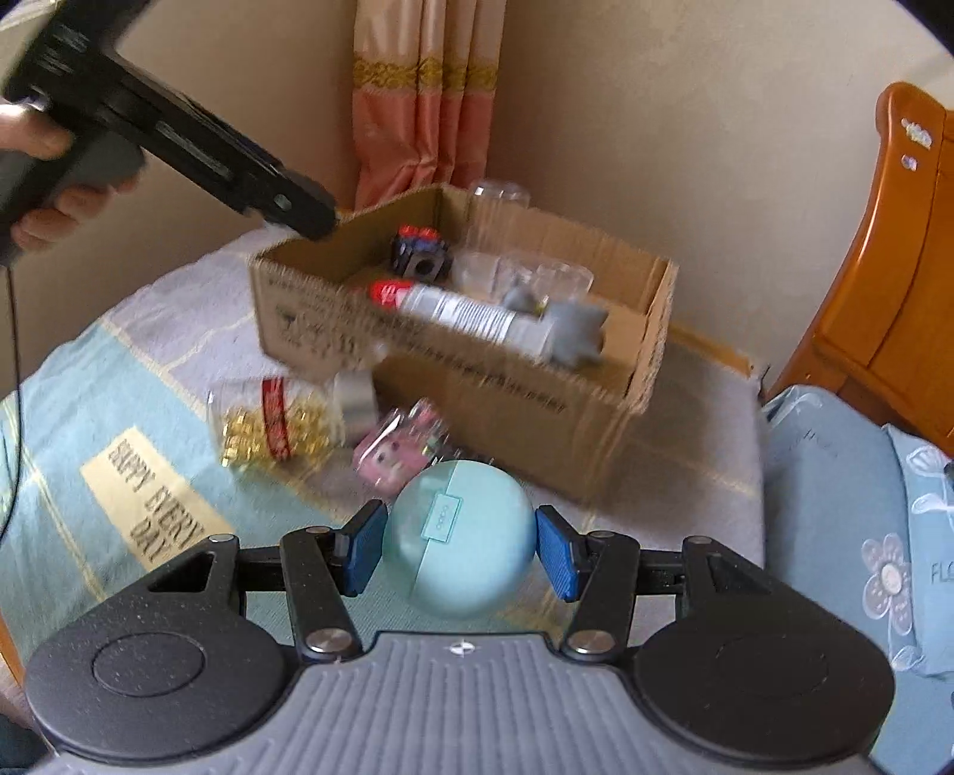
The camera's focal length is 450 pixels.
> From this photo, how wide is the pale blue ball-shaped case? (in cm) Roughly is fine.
About 4 centimetres.
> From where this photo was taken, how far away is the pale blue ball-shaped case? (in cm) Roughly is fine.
About 13 centimetres.
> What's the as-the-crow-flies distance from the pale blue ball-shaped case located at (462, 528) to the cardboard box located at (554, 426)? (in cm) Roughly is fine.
About 11 centimetres.
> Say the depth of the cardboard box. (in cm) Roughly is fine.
About 22 centimetres.
